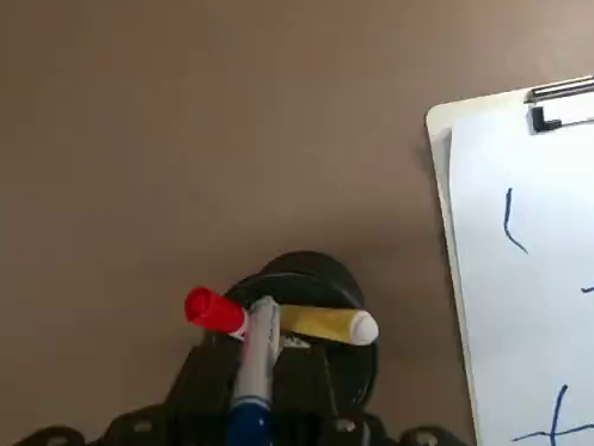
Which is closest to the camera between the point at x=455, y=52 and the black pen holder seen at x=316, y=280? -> Of the point at x=455, y=52 and the black pen holder seen at x=316, y=280, nearest the camera position is the black pen holder seen at x=316, y=280.
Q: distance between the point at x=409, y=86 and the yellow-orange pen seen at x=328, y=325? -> The point at x=409, y=86 and the yellow-orange pen seen at x=328, y=325 sit about 179 mm from each other.
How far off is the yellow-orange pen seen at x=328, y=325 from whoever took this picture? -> The range from the camera to the yellow-orange pen seen at x=328, y=325 is 213 mm.
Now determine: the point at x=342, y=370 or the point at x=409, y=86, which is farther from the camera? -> Measured from the camera, the farther of the point at x=342, y=370 and the point at x=409, y=86 is the point at x=409, y=86.
